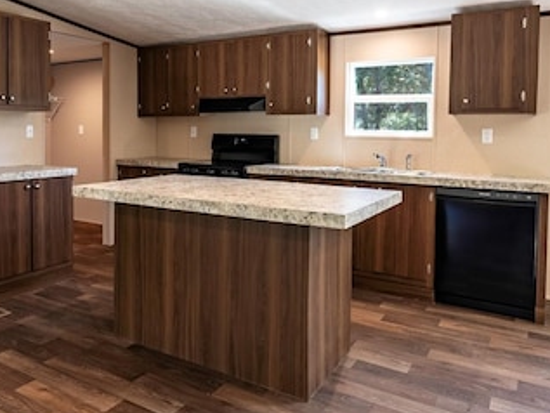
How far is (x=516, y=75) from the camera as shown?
12.0 feet

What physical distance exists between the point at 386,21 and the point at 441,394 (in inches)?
112

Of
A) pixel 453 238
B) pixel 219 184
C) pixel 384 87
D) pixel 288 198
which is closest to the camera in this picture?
pixel 288 198

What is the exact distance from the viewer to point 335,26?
430 centimetres

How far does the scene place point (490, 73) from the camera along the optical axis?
3715 millimetres

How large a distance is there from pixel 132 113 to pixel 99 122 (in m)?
0.88

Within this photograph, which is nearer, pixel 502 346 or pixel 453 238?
pixel 502 346

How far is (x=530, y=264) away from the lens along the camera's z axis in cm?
354

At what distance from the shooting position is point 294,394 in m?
2.46

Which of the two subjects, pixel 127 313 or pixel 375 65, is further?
pixel 375 65

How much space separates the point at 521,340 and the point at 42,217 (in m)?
3.36

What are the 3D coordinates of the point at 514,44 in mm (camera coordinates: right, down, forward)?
(1654, -1154, 3604)

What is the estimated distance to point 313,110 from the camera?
4.36 meters

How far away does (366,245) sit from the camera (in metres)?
4.02

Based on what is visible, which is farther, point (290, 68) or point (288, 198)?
point (290, 68)

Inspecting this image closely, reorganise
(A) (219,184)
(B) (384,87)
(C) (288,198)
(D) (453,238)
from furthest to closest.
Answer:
(B) (384,87) > (D) (453,238) > (A) (219,184) > (C) (288,198)

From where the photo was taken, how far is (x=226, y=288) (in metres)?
2.53

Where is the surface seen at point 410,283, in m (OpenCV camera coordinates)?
(0.96, 0.54, 3.92)

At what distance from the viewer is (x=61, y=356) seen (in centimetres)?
269

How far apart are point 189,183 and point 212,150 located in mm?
2292

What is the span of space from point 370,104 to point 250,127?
118 cm

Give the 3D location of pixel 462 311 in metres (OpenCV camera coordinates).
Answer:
(1.25, 0.68, 3.72)

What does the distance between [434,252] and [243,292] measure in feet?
6.01
